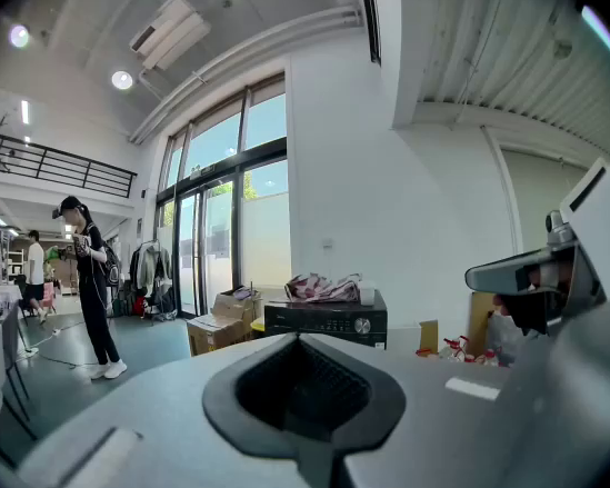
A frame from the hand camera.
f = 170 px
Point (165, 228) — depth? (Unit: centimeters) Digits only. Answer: 304.0
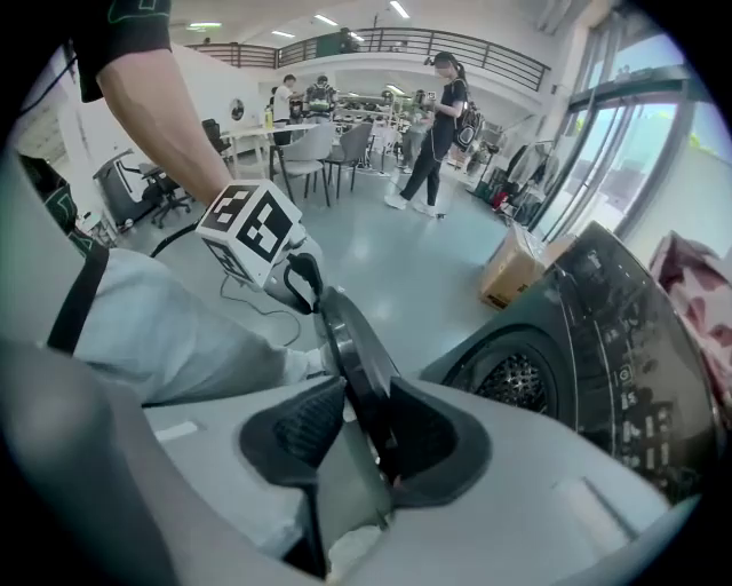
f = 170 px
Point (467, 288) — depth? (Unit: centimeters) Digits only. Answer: 122.2
